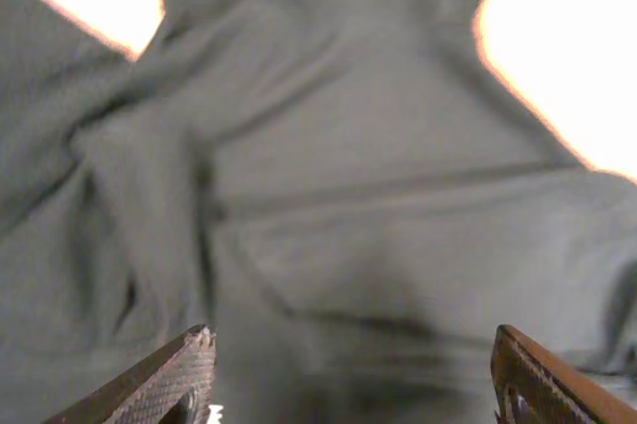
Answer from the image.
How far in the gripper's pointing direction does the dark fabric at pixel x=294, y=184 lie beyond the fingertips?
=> Approximately 5.7 inches.
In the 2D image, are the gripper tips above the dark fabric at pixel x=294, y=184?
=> No.
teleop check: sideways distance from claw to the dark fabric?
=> It's 1.4 inches left.
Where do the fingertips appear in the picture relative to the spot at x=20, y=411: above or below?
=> The fingertips appear above the spot at x=20, y=411 in the picture.
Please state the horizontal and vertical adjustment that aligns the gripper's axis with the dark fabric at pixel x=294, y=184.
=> You'd move 1.4 inches left and 0.9 inches down.
